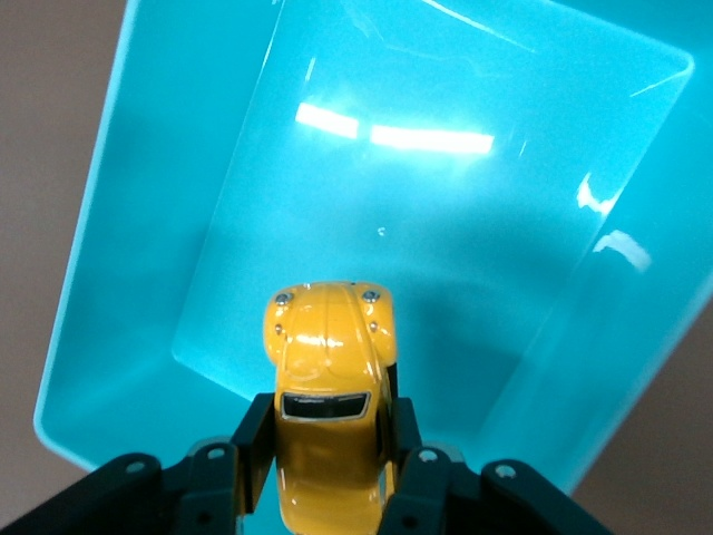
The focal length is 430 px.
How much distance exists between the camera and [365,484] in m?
0.141

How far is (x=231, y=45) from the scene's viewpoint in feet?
0.725

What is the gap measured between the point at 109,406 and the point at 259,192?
0.156m

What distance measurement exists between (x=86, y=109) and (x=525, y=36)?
0.920ft

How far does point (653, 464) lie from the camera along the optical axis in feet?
0.851

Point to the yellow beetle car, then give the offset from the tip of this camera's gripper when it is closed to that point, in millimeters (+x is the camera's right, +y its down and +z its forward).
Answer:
(331, 386), offset (1, -24, -21)

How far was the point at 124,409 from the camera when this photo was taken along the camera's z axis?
25.8cm

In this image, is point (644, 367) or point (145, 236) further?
point (145, 236)

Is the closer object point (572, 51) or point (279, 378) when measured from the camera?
point (279, 378)

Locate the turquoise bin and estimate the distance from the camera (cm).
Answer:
[106,324], 23.3 cm

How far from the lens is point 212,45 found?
207 millimetres

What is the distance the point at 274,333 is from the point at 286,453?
1.57 inches

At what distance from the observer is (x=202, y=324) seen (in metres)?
0.302

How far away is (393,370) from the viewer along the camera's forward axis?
158mm

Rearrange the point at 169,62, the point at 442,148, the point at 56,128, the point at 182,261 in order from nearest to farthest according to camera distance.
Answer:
1. the point at 169,62
2. the point at 442,148
3. the point at 182,261
4. the point at 56,128

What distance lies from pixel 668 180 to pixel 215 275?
0.261m

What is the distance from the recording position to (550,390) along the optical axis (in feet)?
0.745

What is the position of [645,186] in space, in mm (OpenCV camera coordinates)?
(141, -42, 211)

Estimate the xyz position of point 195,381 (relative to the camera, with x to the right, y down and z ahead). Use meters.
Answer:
(-0.116, 0.077, 0.305)
